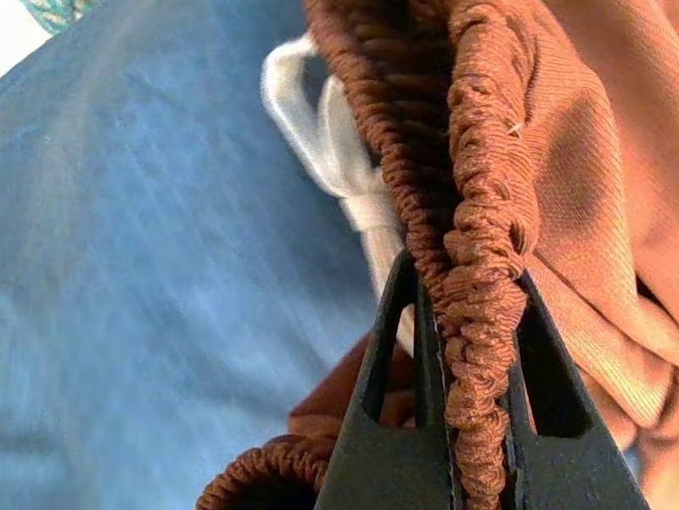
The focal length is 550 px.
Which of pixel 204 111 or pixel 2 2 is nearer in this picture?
pixel 204 111

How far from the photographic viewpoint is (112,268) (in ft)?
0.586

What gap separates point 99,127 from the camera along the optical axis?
18.9 cm

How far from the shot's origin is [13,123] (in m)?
0.249

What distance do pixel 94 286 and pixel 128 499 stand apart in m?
0.065

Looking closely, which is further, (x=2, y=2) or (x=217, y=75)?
(x=2, y=2)

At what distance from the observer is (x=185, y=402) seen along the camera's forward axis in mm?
170

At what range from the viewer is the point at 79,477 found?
0.569 ft

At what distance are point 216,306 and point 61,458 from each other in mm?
66

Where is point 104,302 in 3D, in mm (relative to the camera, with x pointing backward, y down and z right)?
(-178, 15, -71)

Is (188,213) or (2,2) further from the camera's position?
(2,2)

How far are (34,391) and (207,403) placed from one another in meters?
0.056

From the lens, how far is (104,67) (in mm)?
202

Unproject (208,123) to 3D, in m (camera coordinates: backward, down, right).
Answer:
(-0.180, -0.041, -0.040)

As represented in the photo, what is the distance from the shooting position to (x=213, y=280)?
175mm

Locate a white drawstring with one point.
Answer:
[339,161]

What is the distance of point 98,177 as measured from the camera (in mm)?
184

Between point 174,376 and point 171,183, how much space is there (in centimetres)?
5.9
